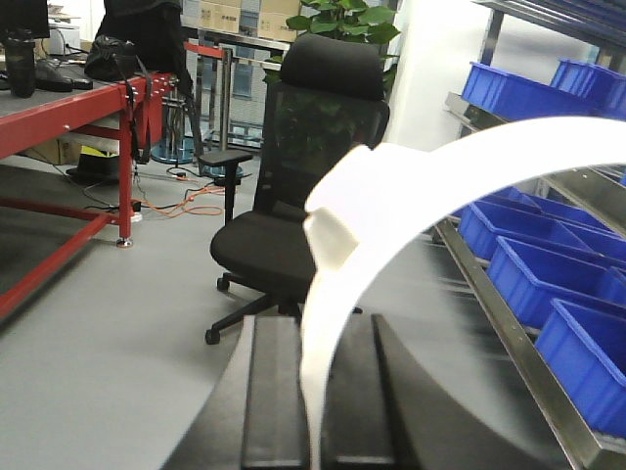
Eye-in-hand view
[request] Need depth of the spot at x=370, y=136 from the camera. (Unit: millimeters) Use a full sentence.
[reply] In camera coordinates, the spot at x=370, y=136 has a depth of 1855 millimeters.
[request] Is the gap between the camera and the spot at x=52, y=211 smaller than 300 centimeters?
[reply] yes
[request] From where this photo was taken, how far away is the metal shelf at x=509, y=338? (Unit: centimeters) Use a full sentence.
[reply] The range from the camera to the metal shelf at x=509, y=338 is 152.0 centimeters.
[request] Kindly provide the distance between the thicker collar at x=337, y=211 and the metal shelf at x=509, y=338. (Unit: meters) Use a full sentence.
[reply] Going straight from the thicker collar at x=337, y=211 to the metal shelf at x=509, y=338 covers 1.592 meters.
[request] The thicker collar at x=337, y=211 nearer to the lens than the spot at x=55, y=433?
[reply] yes
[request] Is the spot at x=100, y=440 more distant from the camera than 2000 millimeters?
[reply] no
